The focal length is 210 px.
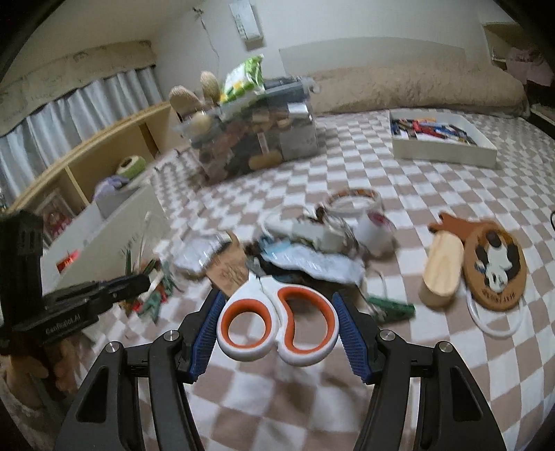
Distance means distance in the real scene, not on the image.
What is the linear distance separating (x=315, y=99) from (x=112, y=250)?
3.125ft

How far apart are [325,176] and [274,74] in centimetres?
102.1

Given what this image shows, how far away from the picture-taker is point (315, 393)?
0.453 ft

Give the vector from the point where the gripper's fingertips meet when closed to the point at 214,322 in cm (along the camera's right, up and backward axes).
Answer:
(-3.3, -0.4, 3.2)

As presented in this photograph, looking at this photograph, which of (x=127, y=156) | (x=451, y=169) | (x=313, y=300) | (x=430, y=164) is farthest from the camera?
(x=127, y=156)

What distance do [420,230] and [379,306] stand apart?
0.443 ft

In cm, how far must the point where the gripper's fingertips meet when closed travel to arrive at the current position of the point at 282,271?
8.2

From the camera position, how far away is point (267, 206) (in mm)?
383

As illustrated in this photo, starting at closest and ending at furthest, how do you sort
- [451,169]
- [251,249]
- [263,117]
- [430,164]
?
[251,249], [451,169], [430,164], [263,117]

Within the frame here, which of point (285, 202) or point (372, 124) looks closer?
point (285, 202)

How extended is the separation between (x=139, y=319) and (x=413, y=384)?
33.3 centimetres

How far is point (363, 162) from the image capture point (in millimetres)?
415

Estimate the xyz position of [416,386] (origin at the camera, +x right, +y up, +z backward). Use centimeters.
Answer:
(10.8, -11.6, -11.2)

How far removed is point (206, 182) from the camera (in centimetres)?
58.5

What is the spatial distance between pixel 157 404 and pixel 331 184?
0.40m

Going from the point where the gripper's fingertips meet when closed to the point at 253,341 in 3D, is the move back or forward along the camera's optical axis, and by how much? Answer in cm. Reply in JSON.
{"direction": "forward", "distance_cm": 6.4}

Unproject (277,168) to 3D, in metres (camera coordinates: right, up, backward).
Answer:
(-0.005, 0.179, -0.520)

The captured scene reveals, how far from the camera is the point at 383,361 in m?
0.06

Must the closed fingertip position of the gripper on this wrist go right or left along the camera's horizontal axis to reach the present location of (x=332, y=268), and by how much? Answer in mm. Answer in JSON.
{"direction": "right", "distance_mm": 49}

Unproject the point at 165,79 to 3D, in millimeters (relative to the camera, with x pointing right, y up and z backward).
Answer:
(-810, 1136, -1044)

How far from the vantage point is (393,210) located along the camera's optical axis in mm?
279

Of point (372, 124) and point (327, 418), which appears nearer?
point (327, 418)

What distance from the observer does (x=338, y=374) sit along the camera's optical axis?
14.6cm

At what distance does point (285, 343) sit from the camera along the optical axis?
9.3 cm

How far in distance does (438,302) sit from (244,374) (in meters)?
0.19

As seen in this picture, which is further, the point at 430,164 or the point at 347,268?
the point at 430,164

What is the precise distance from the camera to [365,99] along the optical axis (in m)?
0.71
